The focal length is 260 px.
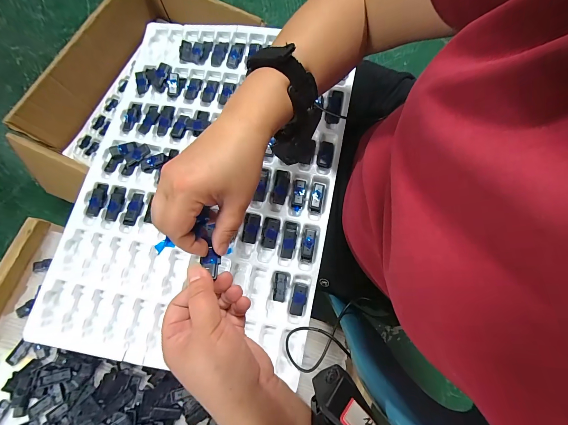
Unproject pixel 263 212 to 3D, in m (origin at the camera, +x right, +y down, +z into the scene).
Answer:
(-0.029, -0.001, 0.369)

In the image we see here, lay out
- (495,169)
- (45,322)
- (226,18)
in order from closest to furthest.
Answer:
(495,169) < (45,322) < (226,18)

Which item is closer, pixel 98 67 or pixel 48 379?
pixel 48 379

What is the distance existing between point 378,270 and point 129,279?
0.319 metres

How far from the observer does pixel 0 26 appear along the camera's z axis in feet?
3.100

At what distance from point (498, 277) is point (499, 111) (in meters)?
0.099

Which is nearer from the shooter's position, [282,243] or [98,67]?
[282,243]

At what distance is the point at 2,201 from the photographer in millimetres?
854

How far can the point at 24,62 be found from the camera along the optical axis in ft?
3.112

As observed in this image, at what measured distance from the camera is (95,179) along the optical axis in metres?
0.387

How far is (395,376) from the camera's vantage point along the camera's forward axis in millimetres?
248

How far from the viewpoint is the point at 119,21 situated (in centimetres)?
71.3

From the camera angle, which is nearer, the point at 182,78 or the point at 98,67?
the point at 182,78

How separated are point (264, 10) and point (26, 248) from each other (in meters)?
1.077

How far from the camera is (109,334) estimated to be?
35.0 cm

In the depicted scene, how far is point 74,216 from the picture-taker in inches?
14.78

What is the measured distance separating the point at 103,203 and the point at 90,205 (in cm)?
2.1

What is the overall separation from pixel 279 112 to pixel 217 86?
24.3 centimetres

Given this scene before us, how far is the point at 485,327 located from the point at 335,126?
317mm

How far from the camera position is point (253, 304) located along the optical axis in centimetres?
35.5

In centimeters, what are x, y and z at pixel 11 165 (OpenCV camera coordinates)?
(-90.7, -15.8, 89.6)

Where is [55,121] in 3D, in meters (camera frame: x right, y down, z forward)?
(-0.596, -0.240, 0.697)

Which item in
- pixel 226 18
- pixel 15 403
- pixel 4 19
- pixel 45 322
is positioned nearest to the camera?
pixel 45 322
